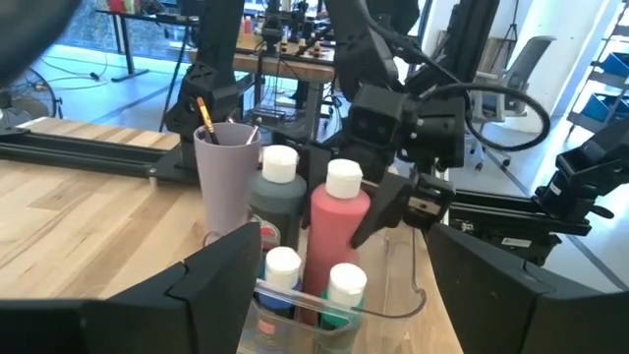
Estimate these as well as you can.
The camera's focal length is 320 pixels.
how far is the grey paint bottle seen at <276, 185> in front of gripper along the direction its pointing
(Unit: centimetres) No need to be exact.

Something like 14 centimetres.

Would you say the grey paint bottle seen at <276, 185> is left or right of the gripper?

My answer: left.

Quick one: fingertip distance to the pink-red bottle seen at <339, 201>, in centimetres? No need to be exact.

That's about 14 centimetres.

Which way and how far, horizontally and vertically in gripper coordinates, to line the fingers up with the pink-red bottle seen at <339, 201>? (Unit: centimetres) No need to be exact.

Shift 1 centimetre right and 4 centimetres down.

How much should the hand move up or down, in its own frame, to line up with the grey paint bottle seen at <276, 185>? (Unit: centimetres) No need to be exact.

It's 4 centimetres down in the gripper's frame.

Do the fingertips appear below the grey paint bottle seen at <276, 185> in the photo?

Yes.

